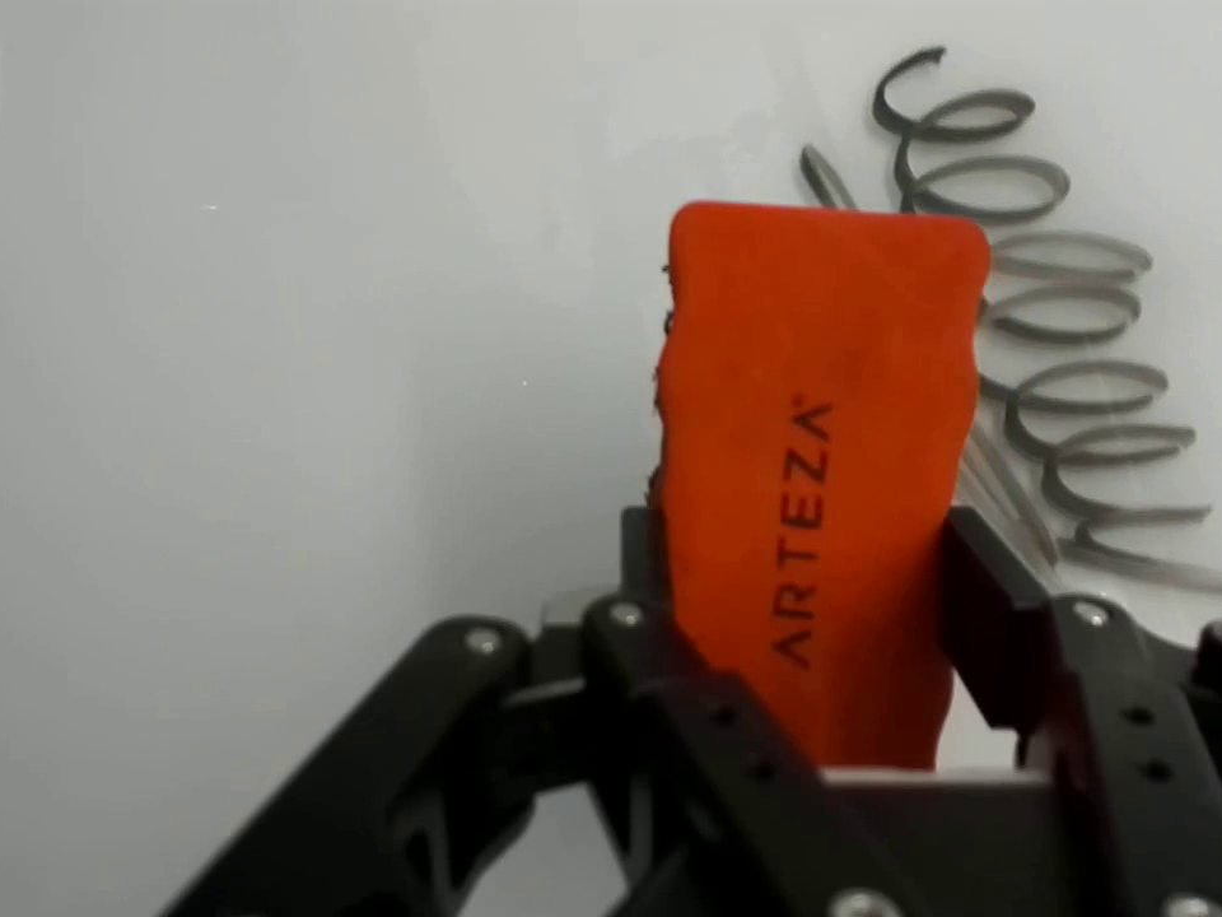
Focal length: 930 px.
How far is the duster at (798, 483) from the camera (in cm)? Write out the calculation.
Actual size ≈ 4.9 cm
Edges: (661, 472), (952, 497)
Size in the image = sqrt((952 - 661)^2 + (497 - 472)^2) = 292 px
Distance from the camera = focal length * actual size / size in the image = 930 * 4.9 / 292 = 15.6 cm
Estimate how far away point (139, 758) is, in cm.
32.7
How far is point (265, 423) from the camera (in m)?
0.343
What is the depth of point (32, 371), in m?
0.373
